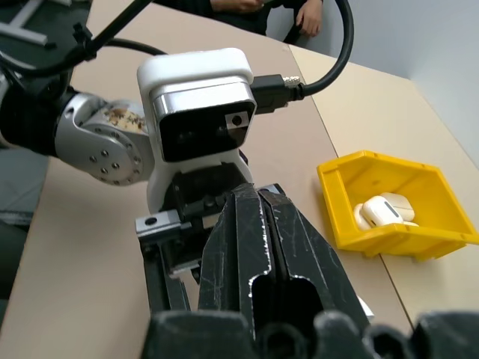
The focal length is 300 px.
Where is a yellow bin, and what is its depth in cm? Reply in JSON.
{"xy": [355, 177], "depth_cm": 39.8}
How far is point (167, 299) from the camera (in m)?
0.128
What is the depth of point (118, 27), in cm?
15.2
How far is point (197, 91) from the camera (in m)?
0.117
